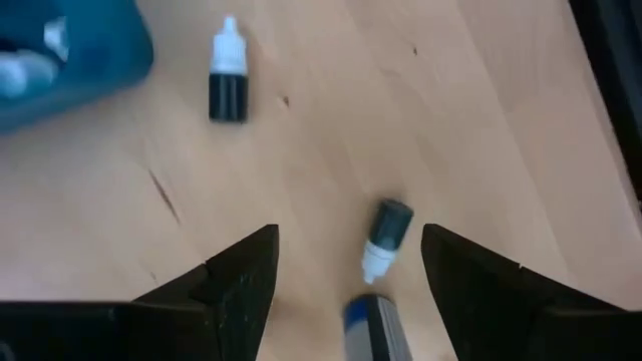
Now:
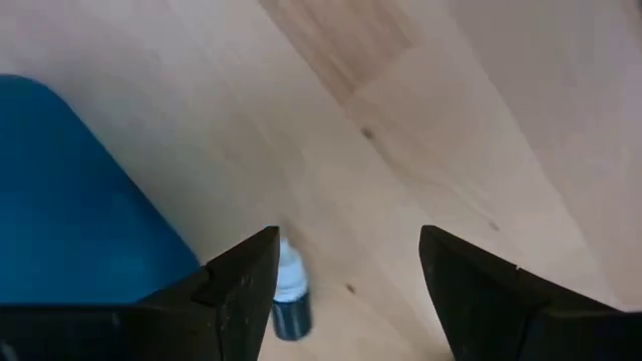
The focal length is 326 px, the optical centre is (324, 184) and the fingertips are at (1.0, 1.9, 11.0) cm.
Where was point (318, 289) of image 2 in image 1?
[256, 86]
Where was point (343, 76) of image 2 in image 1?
out of view
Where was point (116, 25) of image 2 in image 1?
out of view
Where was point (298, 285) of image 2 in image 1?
[239, 63]
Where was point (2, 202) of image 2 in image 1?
out of view
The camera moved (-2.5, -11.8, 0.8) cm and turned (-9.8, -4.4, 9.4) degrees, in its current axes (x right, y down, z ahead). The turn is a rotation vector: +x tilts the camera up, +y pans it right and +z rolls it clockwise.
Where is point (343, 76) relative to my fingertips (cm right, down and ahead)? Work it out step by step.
Same point in image 1: out of view, so can't triangulate
Estimated depth: about 11.9 cm
Right of the camera = (x - centre x) * depth / focal length = (343 - 324) * 11.9 / 326 = 0.7 cm
Down from the camera = (y - centre y) * depth / focal length = (76 - 184) * 11.9 / 326 = -3.9 cm
Offset = (right, down, depth) - fingertips = (0.7, -3.9, 11.9) - (1.0, 1.9, 11.0) = (-0.3, -5.8, 0.9) cm
Is that point where the fingertips would close? no
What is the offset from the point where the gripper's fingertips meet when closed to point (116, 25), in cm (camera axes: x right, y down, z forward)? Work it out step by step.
Same point in image 1: out of view, so can't triangulate
Estimated depth: about 11.3 cm
Right of the camera = (x - centre x) * depth / focal length = (116 - 324) * 11.3 / 326 = -7.2 cm
Down from the camera = (y - centre y) * depth / focal length = (25 - 184) * 11.3 / 326 = -5.5 cm
Offset = (right, down, depth) - fingertips = (-7.2, -5.5, 11.3) - (1.0, 1.9, 11.0) = (-8.2, -7.4, 0.3) cm
Is that point where the fingertips would close? no
